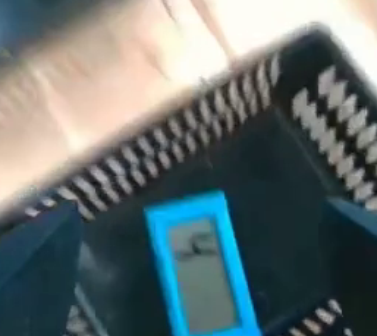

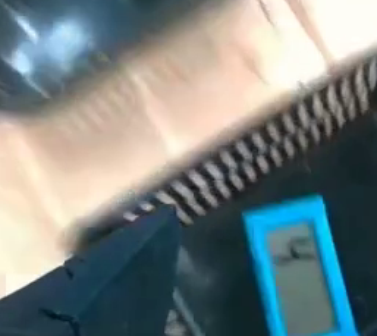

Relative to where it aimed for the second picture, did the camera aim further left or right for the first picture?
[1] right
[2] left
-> [1] right
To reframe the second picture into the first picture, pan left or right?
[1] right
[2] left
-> [1] right
